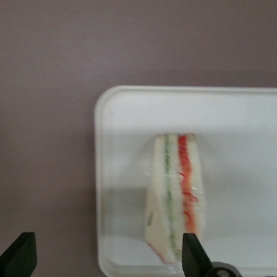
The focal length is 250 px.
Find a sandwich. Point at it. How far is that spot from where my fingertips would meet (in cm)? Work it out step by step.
Where the fingertips would meet: at (111, 236), depth ≈ 16.3 cm
Sandwich: at (174, 201), depth ≈ 25.6 cm
Forward = object depth − fingertip depth = 25.6 − 16.3 = 9.3 cm
Right of the fingertips ≈ 5.8 cm
Down from the fingertips ≈ -0.5 cm
Distance = √(forward² + right² + down²) = √(9.3² + 5.8² + (-0.5)²) = 11.0 cm
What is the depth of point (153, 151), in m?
0.317
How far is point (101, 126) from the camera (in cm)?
30.8
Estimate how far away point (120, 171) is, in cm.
32.3
